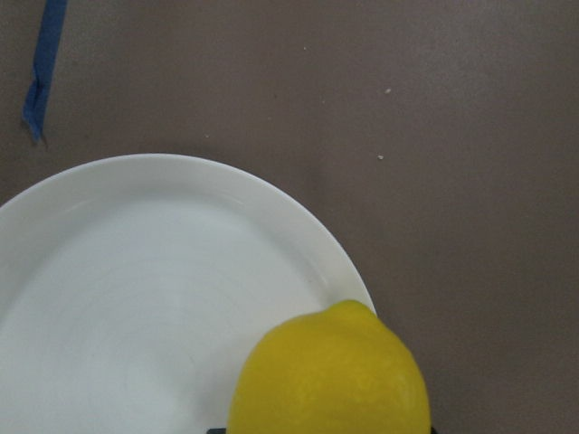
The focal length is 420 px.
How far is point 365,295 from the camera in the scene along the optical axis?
175 millimetres

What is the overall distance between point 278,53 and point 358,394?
6.00 inches

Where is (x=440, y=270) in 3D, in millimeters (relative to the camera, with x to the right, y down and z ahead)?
(69, 24, 192)

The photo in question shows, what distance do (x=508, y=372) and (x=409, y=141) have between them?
0.378 ft

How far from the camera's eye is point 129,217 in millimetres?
182

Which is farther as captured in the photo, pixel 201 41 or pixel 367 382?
pixel 201 41

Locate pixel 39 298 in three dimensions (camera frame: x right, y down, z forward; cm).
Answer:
(-10.7, 3.4, 17.9)

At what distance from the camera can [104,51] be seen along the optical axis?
195mm

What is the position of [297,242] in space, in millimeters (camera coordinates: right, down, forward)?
(3, 10, 180)

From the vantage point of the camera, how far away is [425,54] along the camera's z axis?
0.671 ft

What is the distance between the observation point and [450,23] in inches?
8.17

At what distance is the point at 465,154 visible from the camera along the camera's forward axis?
199 mm

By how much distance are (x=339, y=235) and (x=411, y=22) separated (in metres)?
0.112

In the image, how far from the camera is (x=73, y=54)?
0.194 meters

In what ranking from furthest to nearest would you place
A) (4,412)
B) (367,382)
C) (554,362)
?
(554,362)
(4,412)
(367,382)

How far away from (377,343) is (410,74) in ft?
0.425

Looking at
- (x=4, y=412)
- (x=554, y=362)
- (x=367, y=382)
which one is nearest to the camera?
(x=367, y=382)

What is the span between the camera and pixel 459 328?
19.0 cm

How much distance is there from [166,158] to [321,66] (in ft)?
0.282

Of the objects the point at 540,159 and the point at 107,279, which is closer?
the point at 107,279

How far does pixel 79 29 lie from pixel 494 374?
249 millimetres

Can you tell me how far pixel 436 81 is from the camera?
0.666 ft

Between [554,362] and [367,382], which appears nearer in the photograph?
[367,382]
